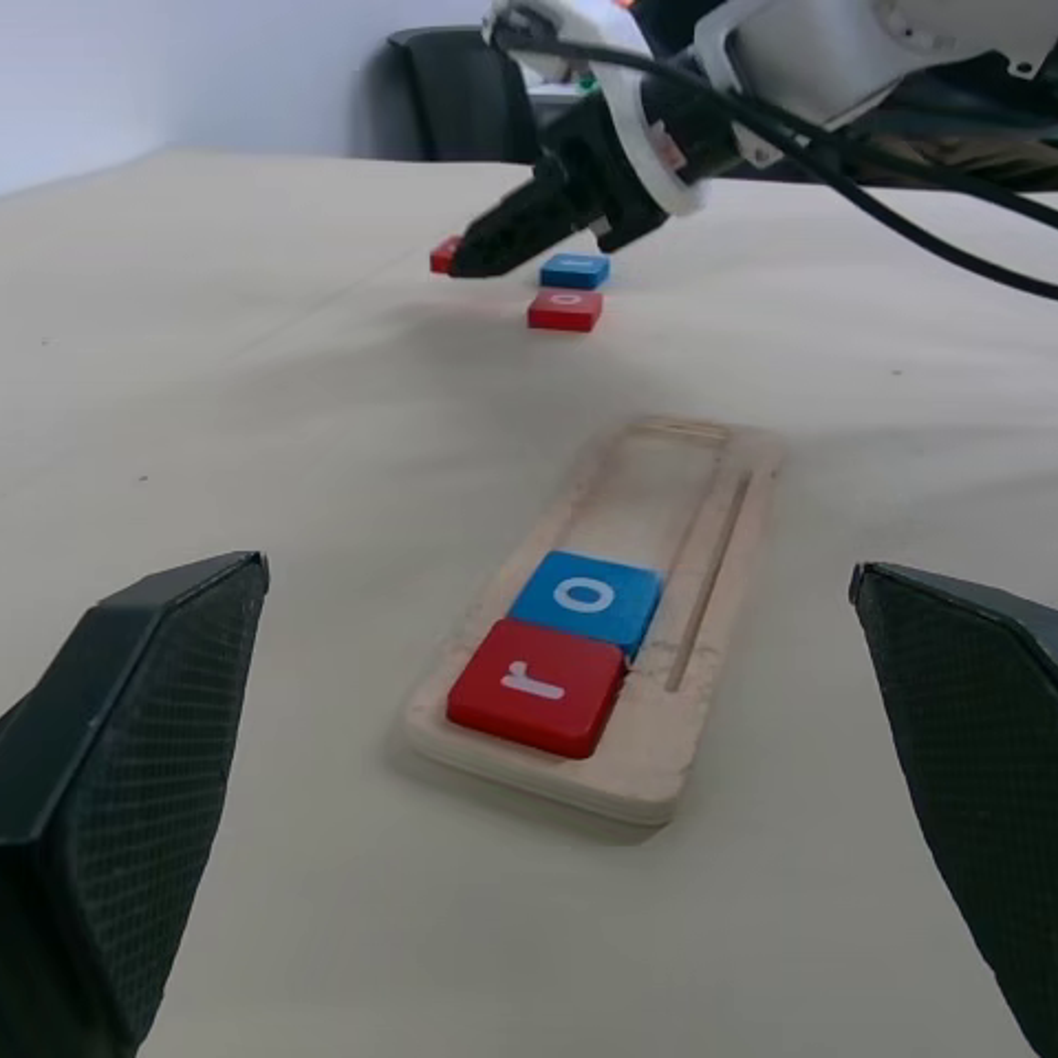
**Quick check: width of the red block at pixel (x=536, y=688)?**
about 3 cm

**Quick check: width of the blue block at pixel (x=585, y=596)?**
about 3 cm

